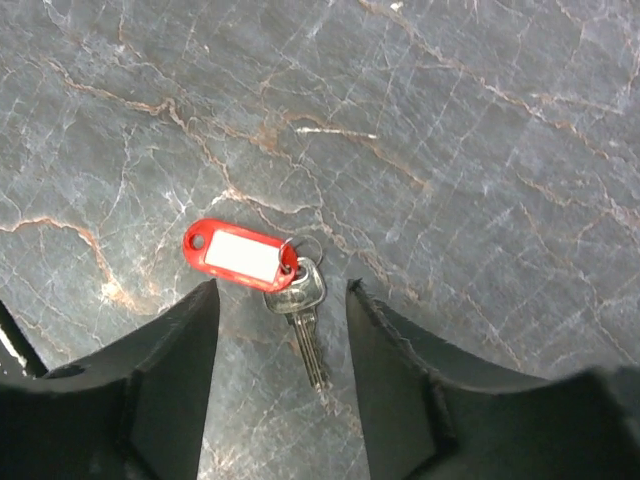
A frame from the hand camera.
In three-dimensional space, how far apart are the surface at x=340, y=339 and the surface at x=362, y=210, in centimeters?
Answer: About 5.3 centimeters.
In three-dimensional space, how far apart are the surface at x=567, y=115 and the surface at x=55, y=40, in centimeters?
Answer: About 22.0 centimeters.
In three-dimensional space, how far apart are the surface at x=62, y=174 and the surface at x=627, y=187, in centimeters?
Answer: About 23.2 centimeters.
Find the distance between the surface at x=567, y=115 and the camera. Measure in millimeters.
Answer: The surface at x=567, y=115 sits about 179 millimeters away.
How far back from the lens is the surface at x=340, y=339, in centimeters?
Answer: That's 17.5 centimeters.
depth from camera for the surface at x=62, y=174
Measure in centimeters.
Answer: 18.0 centimeters from the camera.
